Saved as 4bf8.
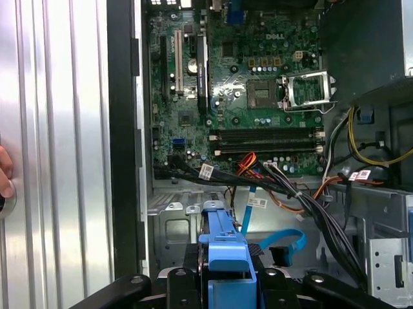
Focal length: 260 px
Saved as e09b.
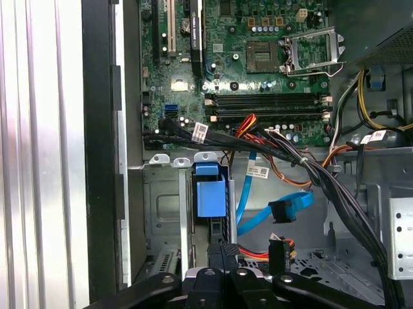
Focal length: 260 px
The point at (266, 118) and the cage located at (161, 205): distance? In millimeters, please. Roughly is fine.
around 178 mm
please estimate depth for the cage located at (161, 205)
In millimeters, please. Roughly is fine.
around 342 mm
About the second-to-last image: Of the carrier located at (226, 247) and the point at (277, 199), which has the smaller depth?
the carrier located at (226, 247)
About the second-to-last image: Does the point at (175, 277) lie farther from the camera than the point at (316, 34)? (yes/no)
no
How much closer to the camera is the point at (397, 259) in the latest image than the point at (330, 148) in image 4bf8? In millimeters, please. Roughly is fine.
177 mm
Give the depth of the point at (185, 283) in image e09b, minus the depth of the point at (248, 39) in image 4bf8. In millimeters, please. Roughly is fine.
-256 mm
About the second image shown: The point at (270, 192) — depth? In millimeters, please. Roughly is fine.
around 347 mm
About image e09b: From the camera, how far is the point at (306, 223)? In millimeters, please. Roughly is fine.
around 347 mm
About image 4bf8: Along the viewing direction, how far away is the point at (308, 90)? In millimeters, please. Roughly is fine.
around 367 mm
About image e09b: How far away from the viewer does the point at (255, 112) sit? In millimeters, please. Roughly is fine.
around 323 mm
